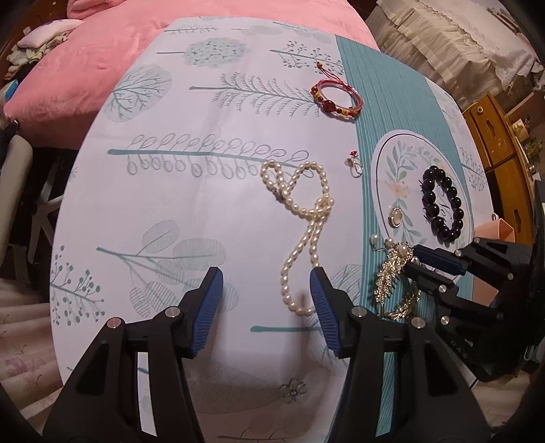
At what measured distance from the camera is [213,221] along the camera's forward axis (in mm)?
151

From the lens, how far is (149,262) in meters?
0.136

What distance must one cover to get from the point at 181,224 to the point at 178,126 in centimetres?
9.3

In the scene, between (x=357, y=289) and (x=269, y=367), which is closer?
(x=269, y=367)

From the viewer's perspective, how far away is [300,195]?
166 millimetres

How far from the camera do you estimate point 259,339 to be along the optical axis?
0.435 ft

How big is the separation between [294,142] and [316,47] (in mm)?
207

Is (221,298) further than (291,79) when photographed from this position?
No

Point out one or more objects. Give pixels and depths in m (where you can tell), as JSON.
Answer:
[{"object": "pink bed cover", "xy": [102, 51]}, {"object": "pearl necklace", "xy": [311, 212]}, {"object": "wooden cabinet", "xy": [501, 150]}, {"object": "patterned cloth", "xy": [170, 204], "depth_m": 0.149}]

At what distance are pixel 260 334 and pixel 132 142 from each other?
196mm

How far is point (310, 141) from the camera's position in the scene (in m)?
0.183

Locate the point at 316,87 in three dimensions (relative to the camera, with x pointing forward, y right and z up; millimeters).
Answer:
(198, 55, 141)

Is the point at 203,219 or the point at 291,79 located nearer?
the point at 203,219

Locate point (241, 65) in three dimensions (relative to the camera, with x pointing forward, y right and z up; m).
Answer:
(0.203, -0.031, 0.176)

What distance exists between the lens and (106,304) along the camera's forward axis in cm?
11.9

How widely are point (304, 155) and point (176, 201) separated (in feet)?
0.374

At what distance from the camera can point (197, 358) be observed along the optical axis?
0.122 metres

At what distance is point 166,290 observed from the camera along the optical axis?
0.435ft
